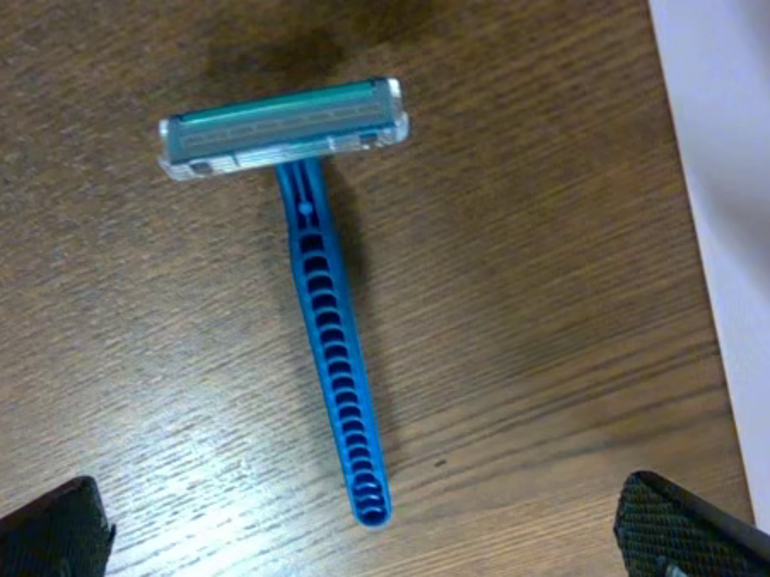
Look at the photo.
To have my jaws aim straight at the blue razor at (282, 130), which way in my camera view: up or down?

up

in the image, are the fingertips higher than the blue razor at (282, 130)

no

